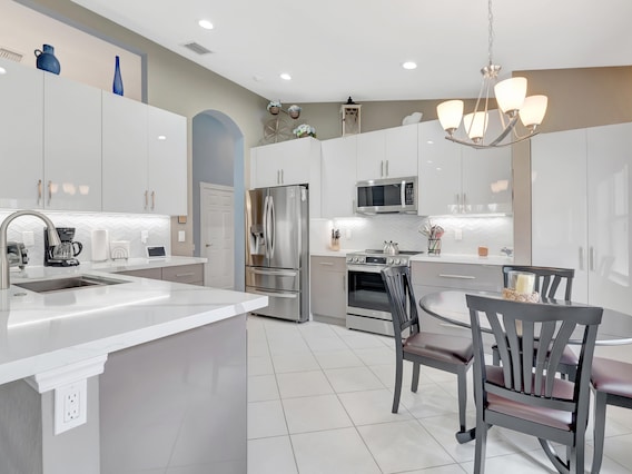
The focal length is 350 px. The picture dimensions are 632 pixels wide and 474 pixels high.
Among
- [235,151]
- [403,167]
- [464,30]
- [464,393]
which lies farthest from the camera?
[235,151]

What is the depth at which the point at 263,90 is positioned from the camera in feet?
15.1

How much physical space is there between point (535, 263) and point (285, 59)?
10.5ft

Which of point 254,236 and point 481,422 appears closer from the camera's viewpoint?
point 481,422

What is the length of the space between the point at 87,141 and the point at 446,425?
10.9 feet

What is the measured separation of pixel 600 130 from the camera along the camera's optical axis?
3.06m

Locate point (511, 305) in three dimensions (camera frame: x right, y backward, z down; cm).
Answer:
(80, -148, 28)

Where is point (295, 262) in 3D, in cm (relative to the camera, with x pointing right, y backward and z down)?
(-27, -443, 32)

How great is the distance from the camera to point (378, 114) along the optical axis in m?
4.71

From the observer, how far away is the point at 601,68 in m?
3.42

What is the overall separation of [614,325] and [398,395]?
122 cm

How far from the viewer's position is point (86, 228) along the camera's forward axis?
10.0 ft

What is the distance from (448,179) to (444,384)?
2.11 meters

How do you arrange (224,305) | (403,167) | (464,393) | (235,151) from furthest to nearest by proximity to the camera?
1. (235,151)
2. (403,167)
3. (464,393)
4. (224,305)

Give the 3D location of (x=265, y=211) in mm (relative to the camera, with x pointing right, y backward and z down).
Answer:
(-676, -4588, -331)

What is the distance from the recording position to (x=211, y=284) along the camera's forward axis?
5616 mm

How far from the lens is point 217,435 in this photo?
4.31 ft

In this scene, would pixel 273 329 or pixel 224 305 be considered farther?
pixel 273 329

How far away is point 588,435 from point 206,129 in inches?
231

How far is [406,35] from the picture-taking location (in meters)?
3.10

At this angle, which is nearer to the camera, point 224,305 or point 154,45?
point 224,305

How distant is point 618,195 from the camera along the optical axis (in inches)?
118

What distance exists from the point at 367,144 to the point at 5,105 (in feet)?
11.3
